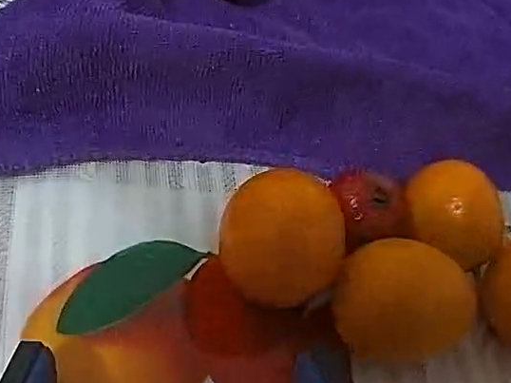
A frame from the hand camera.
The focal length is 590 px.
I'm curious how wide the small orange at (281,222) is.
approx. 30 mm
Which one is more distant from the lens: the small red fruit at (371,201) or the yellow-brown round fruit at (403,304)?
the small red fruit
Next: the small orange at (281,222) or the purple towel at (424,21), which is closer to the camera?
the small orange
